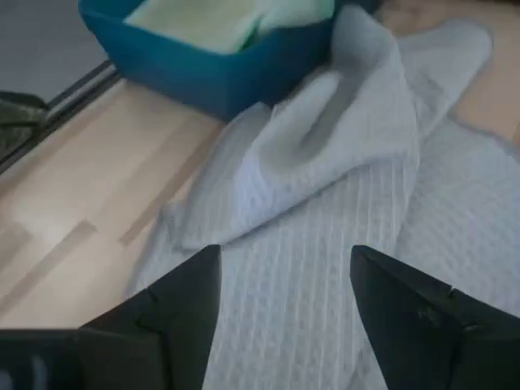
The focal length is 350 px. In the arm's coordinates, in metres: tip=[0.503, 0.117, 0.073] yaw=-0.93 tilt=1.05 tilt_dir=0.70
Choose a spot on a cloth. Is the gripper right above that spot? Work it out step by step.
Cloth: pixel (349, 168)
Spot straight below the gripper: (288, 339)
Error right in the image ≈ 0.040 m
Error up in the image ≈ 0.089 m
Image right, in the arm's axes = (cos(yaw), sin(yaw)) = (cos(-0.93), sin(-0.93)) = (0.598, -0.802)
Image up, in the arm's axes = (-sin(yaw), cos(yaw)) = (0.802, 0.598)
Move = error right × image right + error up × image up = 0.040 × (0.598, -0.802) + 0.089 × (0.802, 0.598) = (0.095, 0.021) m
Goal = tip + move = (0.503, 0.117) + (0.095, 0.021) = (0.598, 0.138) m
Distance to move = √(0.095² + 0.021²) = 0.097 m
Lined up (within 0.02 m)? 0.097 ≥ 0.02, so no
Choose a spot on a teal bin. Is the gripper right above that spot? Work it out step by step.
Teal bin: pixel (219, 82)
Spot straight below the gripper: (288, 339)
Error right in the image ≈ -0.038 m
Error up in the image ≈ 0.158 m
Image right, in the arm's axes = (cos(yaw), sin(yaw)) = (cos(-0.93), sin(-0.93)) = (0.598, -0.802)
Image up, in the arm's axes = (-sin(yaw), cos(yaw)) = (0.802, 0.598)
Move = error right × image right + error up × image up = -0.038 × (0.598, -0.802) + 0.158 × (0.802, 0.598) = (0.104, 0.125) m
Goal = tip + move = (0.503, 0.117) + (0.104, 0.125) = (0.607, 0.242) m
Distance to move = √(0.104² + 0.125²) = 0.163 m
Lined up (within 0.02 m)? 0.163 ≥ 0.02, so no
